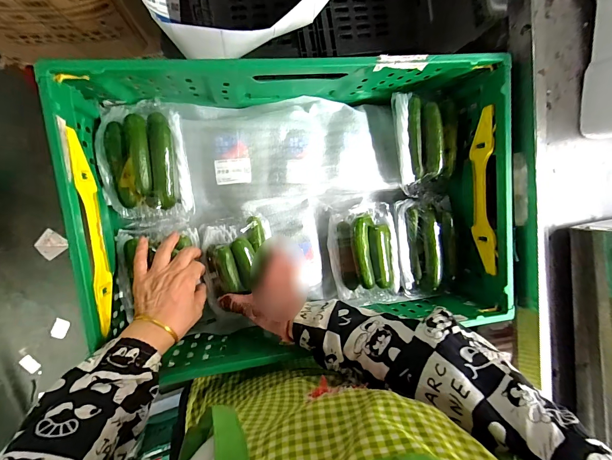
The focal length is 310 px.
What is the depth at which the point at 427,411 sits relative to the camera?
237mm

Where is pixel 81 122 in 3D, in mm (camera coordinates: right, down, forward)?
(-307, -147, 427)

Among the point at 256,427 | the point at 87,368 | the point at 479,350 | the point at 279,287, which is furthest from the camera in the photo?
the point at 279,287

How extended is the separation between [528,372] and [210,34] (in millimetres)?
729

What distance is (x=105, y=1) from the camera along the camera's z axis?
1.926 feet

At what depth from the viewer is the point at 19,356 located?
1.138 meters

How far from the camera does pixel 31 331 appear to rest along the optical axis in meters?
1.164

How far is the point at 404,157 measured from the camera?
0.543 m

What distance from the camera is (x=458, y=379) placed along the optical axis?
27.0 centimetres

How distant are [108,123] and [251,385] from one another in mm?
417

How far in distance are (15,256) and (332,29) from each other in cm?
128.7

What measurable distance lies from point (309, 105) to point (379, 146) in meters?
0.159

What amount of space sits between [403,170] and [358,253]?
0.168 meters

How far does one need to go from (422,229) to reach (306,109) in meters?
0.298

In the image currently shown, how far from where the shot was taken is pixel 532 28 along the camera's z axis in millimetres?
437

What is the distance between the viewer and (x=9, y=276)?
3.626ft

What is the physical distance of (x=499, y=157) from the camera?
476 millimetres

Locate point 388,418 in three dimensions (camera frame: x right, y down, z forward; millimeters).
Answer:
(58, 132, 220)

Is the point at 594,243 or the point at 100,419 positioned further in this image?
the point at 594,243

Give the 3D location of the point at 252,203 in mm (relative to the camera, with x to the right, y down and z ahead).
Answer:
(-93, -46, 545)

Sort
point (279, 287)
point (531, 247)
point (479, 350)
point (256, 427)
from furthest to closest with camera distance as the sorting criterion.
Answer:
point (531, 247) → point (279, 287) → point (479, 350) → point (256, 427)

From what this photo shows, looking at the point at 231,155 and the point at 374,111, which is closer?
the point at 231,155
